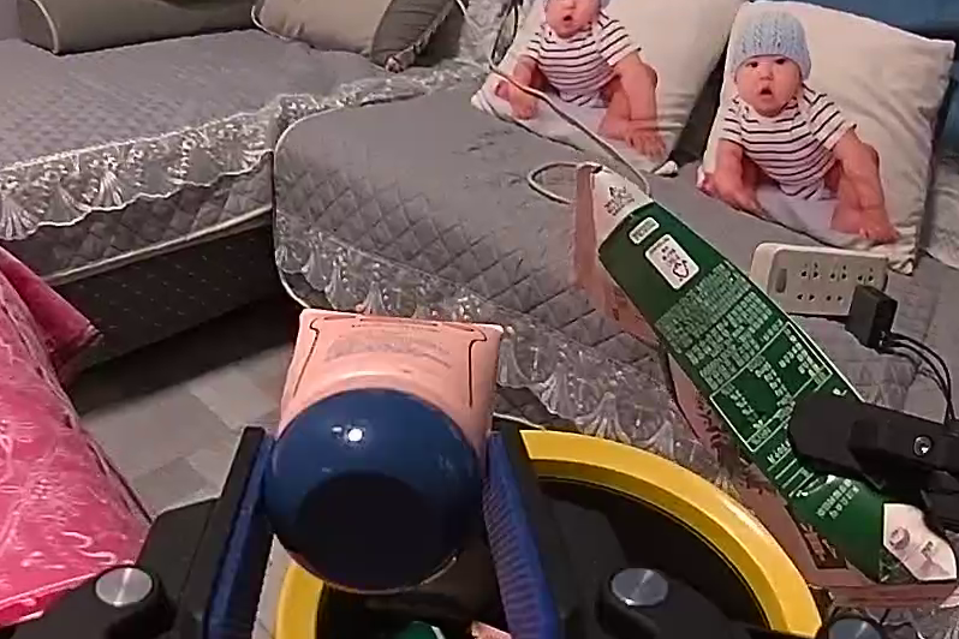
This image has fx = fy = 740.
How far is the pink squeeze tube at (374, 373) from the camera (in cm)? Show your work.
Physical size ≈ 3.6 cm
Edge pixels: (291, 363), (494, 388)
Size in the image = √((494 - 291)² + (388 - 363)²) = 205 px
Distance from the camera = focal length · physical size / size in the image = 740 · 3.6 / 205 = 13.0 cm
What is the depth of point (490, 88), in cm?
134.1
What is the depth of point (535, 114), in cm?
126.7
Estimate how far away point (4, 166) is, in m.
0.963
